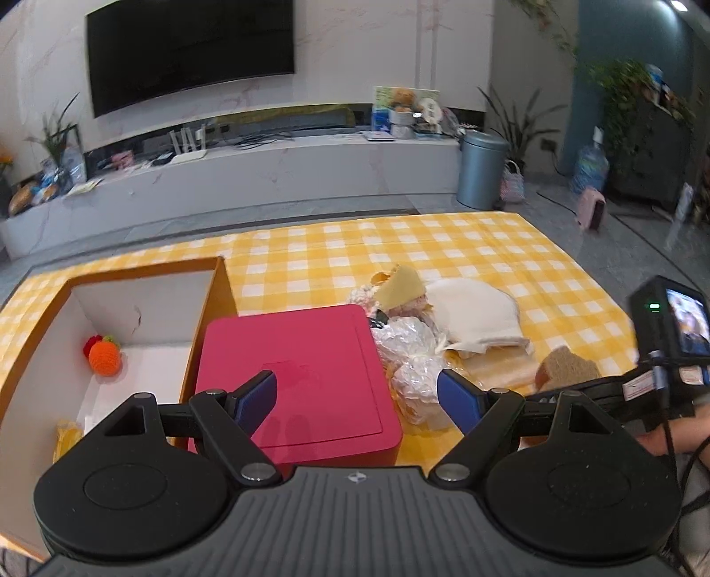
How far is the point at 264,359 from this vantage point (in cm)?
20.2

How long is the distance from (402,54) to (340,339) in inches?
74.89

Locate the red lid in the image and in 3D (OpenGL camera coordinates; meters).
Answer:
(295,371), at (-0.037, -0.044, -0.196)

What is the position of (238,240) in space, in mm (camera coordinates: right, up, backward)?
(-204, 101, -545)

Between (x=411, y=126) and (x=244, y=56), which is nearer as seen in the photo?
(x=244, y=56)

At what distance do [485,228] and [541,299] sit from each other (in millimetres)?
215

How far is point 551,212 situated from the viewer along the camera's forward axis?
5.573 ft

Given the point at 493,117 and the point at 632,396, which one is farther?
the point at 493,117

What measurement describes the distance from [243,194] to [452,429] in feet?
5.34

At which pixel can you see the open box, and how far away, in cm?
(133,320), 32.3 cm

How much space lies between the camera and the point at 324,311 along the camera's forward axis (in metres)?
0.24

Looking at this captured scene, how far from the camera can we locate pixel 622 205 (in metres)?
2.00

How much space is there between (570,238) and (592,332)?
1391mm

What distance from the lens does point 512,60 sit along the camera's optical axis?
1.55 metres

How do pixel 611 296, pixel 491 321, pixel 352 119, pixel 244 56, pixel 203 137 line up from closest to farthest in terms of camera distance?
pixel 491 321 → pixel 611 296 → pixel 244 56 → pixel 203 137 → pixel 352 119

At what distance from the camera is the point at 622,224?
1.70 meters

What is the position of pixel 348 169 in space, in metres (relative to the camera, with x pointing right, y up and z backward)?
(-0.041, 0.668, -1.630)

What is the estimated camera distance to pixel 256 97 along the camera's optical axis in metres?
1.52

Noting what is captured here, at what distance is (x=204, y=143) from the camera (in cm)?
156.7
